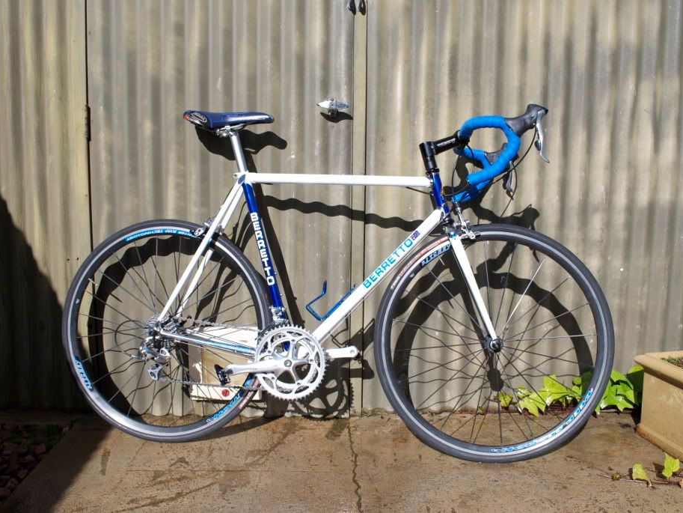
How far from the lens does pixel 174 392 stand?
12.6 ft

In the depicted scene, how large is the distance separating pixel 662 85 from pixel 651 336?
145cm

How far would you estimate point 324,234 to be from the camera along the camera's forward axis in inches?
147

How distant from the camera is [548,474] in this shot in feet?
10.6

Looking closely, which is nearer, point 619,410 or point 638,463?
point 638,463

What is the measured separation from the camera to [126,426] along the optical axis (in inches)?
138

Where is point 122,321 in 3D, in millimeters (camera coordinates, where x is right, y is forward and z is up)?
(-1250, 3818, -371)

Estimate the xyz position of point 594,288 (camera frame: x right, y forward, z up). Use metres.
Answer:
(1.24, 3.26, -0.16)

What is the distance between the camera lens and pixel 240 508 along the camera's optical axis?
9.67ft

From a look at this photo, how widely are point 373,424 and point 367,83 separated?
6.21 feet

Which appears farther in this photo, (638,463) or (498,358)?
(498,358)

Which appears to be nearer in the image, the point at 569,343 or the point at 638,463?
the point at 638,463

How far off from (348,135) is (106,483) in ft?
7.00

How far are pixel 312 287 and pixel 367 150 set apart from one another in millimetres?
827

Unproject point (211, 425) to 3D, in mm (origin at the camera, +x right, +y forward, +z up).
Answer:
(-677, 3484, -876)

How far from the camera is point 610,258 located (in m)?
3.85

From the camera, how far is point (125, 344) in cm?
383

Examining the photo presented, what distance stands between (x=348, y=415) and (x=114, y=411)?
129 cm

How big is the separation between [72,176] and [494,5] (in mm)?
2498

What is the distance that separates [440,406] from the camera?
12.8 ft

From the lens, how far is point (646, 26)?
3703 mm
